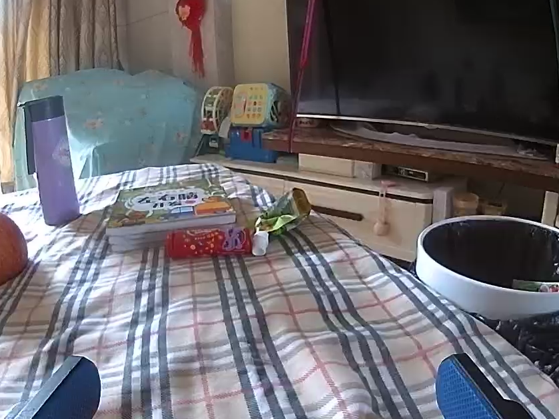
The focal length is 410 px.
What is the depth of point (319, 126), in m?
1.697
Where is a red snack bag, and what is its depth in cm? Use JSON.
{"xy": [234, 239], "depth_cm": 43.6}
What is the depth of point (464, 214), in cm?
120.7
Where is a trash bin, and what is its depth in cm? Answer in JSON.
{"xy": [492, 266], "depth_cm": 44.8}
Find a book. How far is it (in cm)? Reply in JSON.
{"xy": [196, 203], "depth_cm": 55.0}
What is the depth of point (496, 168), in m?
1.066
